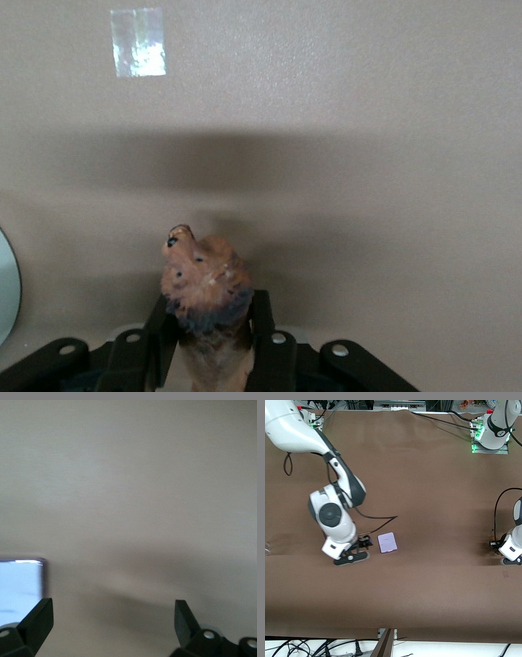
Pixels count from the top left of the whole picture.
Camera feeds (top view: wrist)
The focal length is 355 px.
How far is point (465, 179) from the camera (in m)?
0.175
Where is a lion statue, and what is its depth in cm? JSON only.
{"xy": [204, 296], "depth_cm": 14.0}
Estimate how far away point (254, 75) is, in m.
0.164
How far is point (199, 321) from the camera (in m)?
0.139
